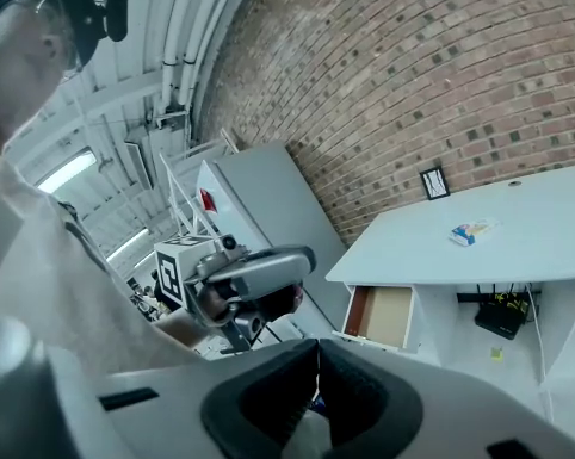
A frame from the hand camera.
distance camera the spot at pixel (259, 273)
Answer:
About 0.161 m.
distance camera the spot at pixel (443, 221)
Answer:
About 0.534 m.
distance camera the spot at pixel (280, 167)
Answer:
About 1.182 m.
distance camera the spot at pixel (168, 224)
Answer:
About 4.418 m.
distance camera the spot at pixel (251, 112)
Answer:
About 1.367 m.
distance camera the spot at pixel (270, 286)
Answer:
About 0.161 m.
